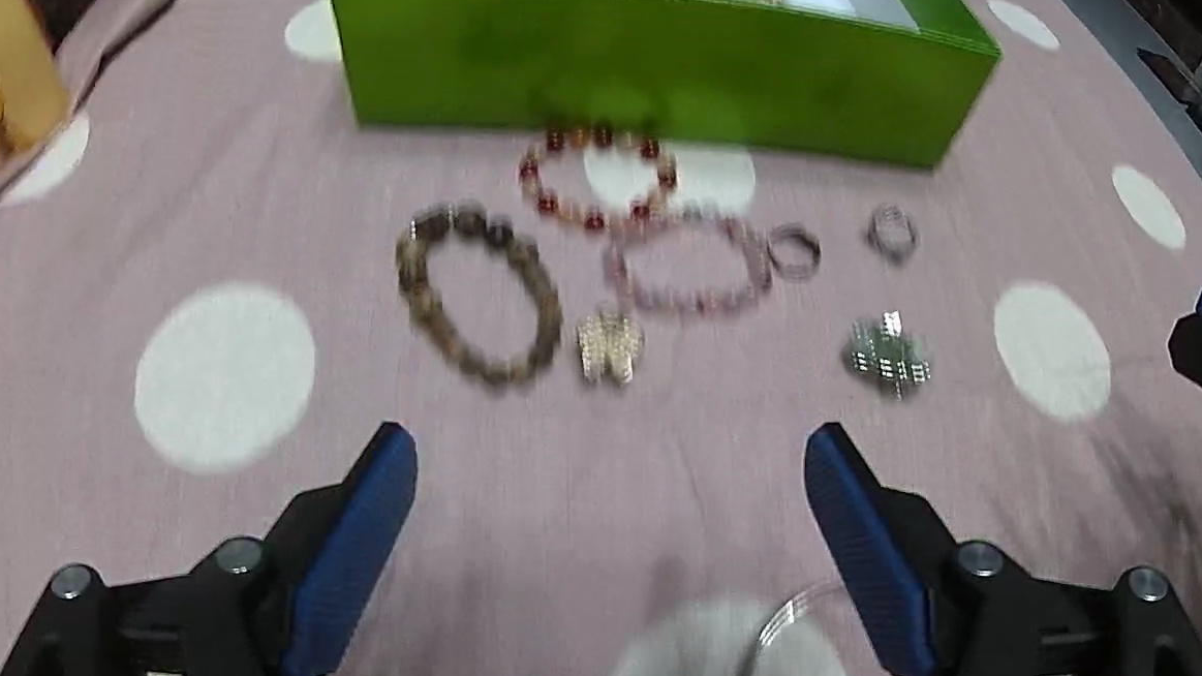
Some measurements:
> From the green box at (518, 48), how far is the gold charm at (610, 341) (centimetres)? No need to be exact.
11
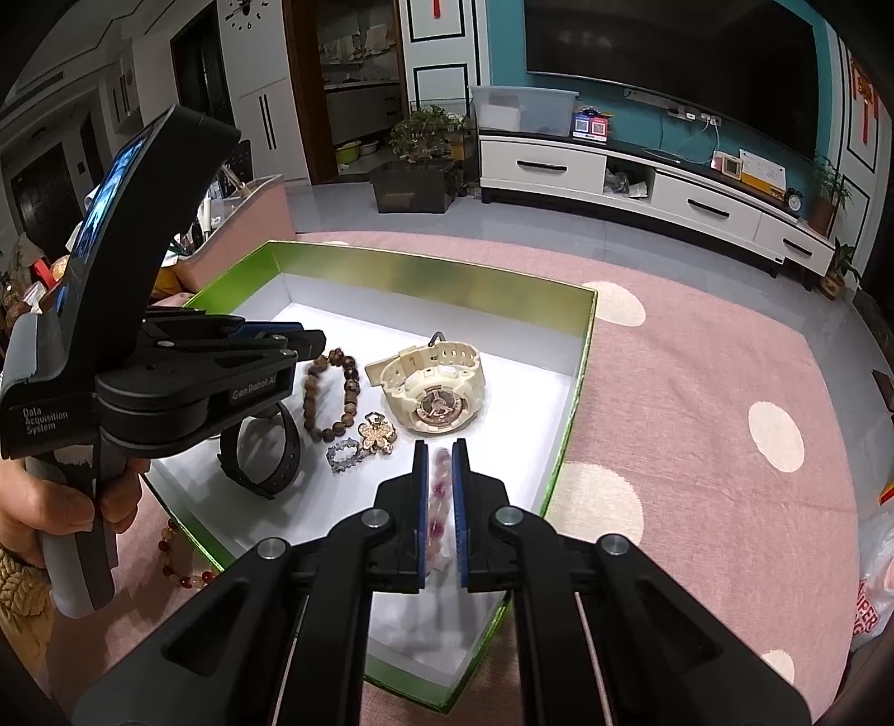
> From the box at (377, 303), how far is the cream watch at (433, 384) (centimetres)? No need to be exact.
11
